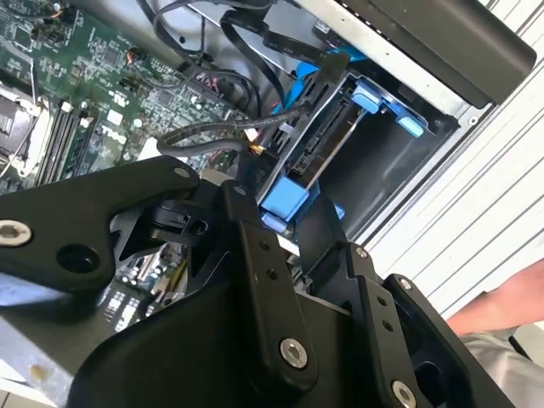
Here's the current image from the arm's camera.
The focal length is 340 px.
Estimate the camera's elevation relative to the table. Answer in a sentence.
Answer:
The camera is at 0.347 metres.
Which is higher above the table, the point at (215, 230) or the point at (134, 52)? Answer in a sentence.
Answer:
The point at (215, 230) is higher.
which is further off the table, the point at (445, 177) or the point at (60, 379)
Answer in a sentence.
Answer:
The point at (60, 379) is higher.
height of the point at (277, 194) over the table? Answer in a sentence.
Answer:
It's 0.149 metres up.
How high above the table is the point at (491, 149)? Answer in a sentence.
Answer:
Its height is 0.000 metres.
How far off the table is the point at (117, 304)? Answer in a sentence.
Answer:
It's 0.041 metres up.
